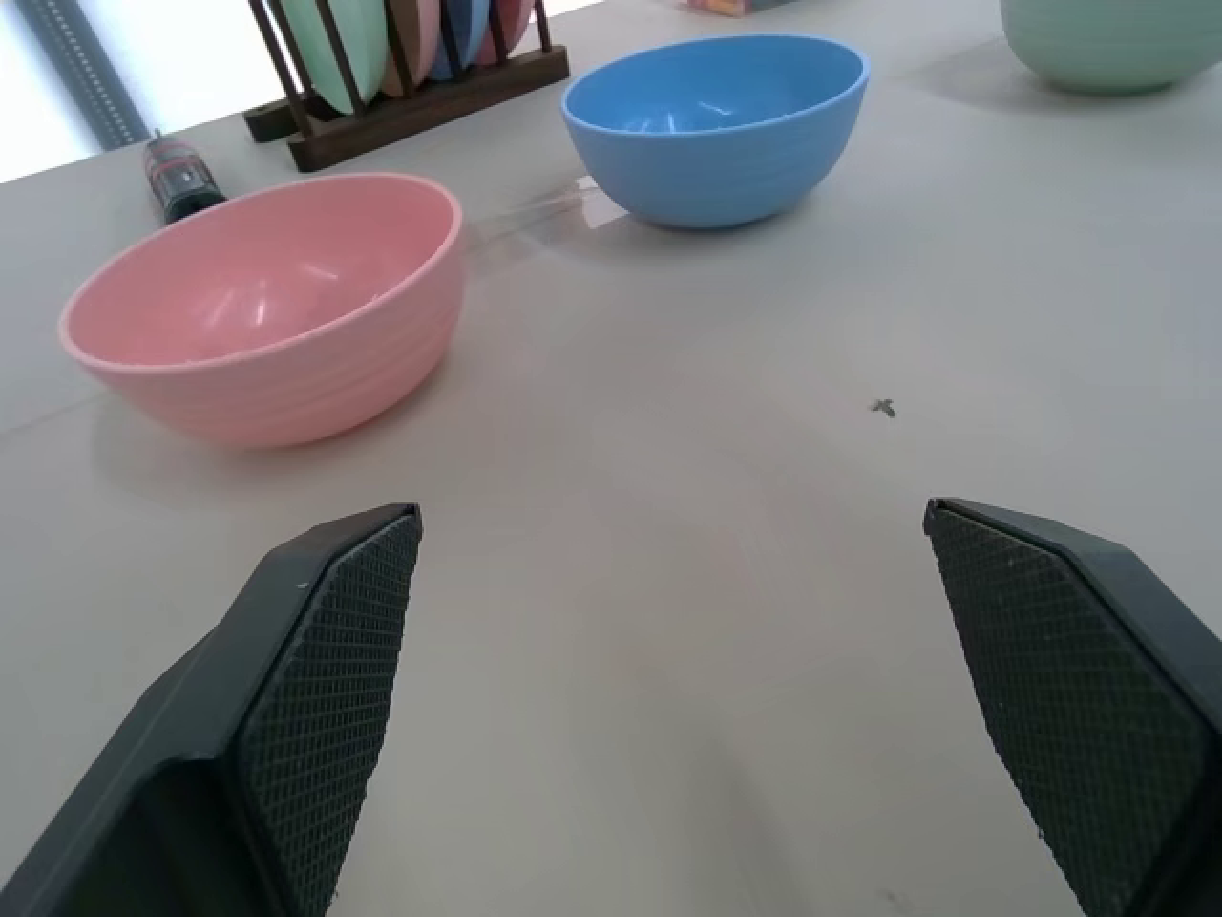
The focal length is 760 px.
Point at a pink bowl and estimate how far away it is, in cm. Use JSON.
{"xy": [266, 308], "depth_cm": 33.2}
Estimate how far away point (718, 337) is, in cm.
28.3
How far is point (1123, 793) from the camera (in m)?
0.065
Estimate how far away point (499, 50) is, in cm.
55.2
